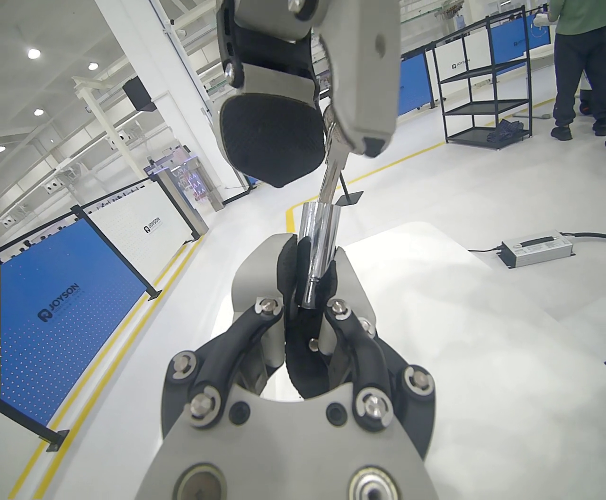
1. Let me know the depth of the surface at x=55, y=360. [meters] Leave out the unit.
1.529
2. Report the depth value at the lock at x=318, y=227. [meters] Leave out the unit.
0.109
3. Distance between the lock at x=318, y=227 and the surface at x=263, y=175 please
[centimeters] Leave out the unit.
4.6
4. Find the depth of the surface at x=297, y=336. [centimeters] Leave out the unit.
10.8
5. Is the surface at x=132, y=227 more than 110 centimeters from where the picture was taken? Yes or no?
yes
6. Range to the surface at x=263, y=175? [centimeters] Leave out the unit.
12.6
